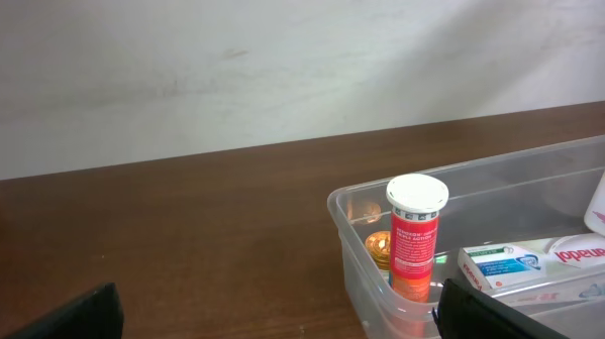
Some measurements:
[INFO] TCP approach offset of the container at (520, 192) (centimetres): 21.5
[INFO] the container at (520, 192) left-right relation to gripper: right
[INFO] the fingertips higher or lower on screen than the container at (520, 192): lower
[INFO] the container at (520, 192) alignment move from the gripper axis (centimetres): 23.6 to the right / 7.9 down
